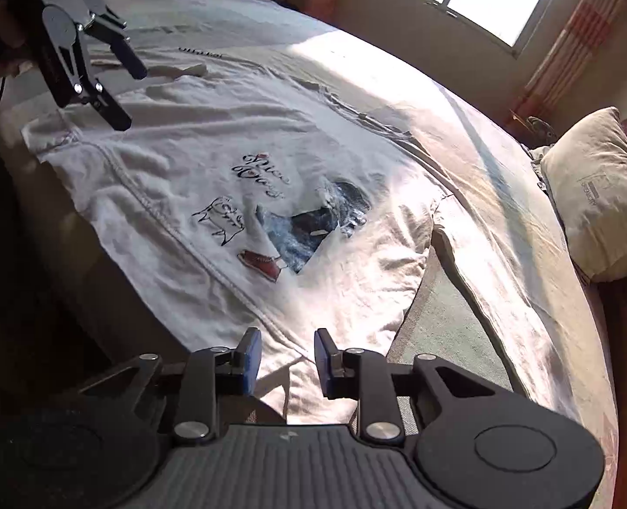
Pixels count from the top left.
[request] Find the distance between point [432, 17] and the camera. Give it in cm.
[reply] Somewhere near 190.1 centimeters.
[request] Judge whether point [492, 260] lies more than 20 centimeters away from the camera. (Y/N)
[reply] Y
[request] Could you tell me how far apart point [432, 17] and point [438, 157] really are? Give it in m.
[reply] They're about 2.232 meters apart.
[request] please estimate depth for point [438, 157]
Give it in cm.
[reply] Point [438, 157] sits about 58.2 centimeters away.
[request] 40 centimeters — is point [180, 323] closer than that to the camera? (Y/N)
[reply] Y
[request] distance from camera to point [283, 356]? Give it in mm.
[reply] Approximately 223 millimeters.
